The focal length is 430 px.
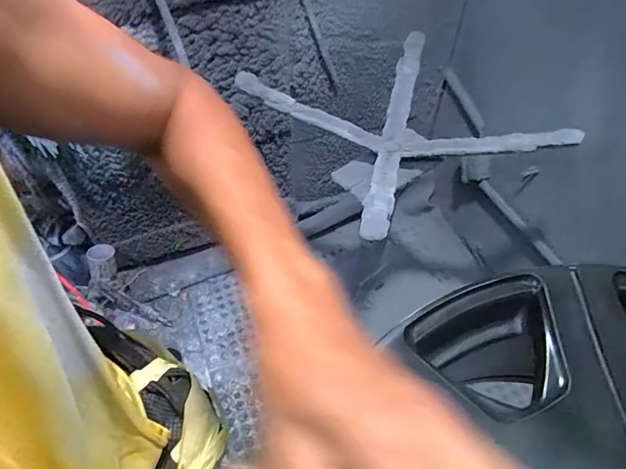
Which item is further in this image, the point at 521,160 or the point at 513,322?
the point at 521,160

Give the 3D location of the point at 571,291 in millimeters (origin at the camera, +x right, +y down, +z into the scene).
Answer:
(227, 50, 374)

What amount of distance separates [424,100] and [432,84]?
82mm

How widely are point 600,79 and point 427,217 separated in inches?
30.54

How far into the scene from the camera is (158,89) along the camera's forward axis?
0.28 m

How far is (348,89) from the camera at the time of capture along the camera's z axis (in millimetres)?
1352

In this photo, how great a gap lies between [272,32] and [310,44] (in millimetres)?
123

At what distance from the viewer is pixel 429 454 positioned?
15.8 centimetres

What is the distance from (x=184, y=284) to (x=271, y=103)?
88.0 cm

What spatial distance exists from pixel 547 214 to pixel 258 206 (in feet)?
4.43

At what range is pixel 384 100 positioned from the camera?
1.47 metres

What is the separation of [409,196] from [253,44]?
92.3cm

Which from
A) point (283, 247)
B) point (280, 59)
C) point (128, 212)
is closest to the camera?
point (283, 247)

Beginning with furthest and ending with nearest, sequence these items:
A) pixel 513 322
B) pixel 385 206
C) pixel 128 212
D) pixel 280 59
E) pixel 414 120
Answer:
pixel 414 120
pixel 128 212
pixel 280 59
pixel 385 206
pixel 513 322

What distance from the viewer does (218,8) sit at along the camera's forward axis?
1.01m

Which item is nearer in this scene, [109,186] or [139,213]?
[109,186]

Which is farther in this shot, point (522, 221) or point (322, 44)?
point (522, 221)

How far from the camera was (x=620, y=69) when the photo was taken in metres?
1.06

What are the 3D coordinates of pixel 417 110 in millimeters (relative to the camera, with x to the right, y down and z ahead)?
(395, -469, 1617)

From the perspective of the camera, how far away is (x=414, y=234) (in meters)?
1.84

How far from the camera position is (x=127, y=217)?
55.56 inches

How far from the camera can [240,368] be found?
1390 mm

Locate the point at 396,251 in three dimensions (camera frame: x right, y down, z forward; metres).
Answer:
(0.352, 0.070, 1.795)
